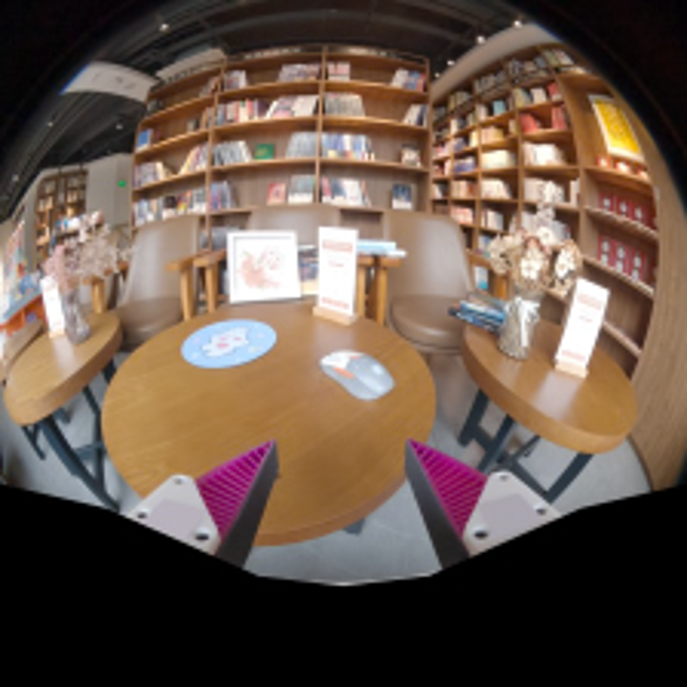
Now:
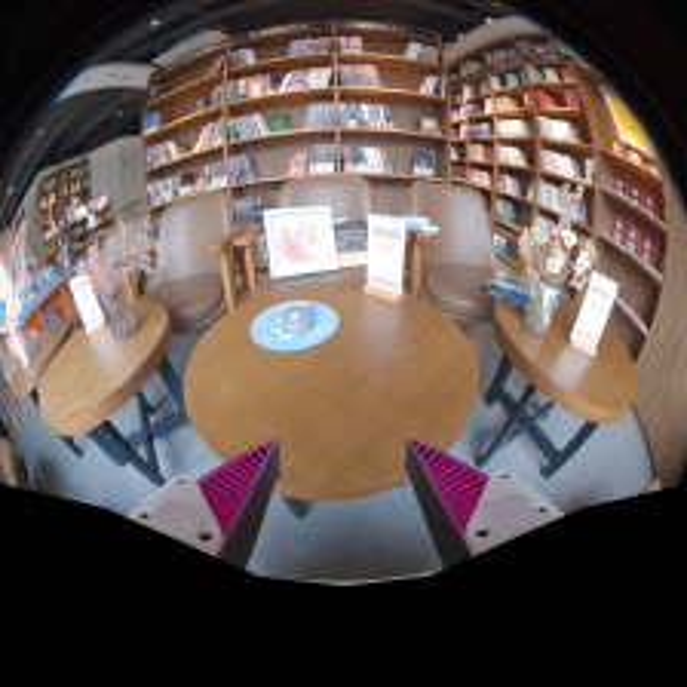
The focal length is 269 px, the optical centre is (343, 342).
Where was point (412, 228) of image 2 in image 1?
[377, 252]
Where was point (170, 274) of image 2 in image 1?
[138, 293]
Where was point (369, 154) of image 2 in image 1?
[348, 186]
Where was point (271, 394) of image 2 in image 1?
[180, 410]
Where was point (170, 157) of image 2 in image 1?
[156, 178]
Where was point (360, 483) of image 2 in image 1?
hidden
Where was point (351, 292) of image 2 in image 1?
[300, 314]
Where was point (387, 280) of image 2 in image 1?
[339, 301]
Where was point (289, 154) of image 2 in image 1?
[270, 185]
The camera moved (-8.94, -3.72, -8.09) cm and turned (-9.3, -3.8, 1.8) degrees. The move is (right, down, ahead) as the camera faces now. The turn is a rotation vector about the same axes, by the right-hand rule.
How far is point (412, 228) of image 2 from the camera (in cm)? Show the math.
In image 1: (377, 252)
Lens distortion: too large to triangulate
Depth ≈ 90.4 cm
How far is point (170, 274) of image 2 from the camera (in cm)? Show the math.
In image 1: (138, 293)
Lens distortion: too large to triangulate
Depth ≈ 116.3 cm
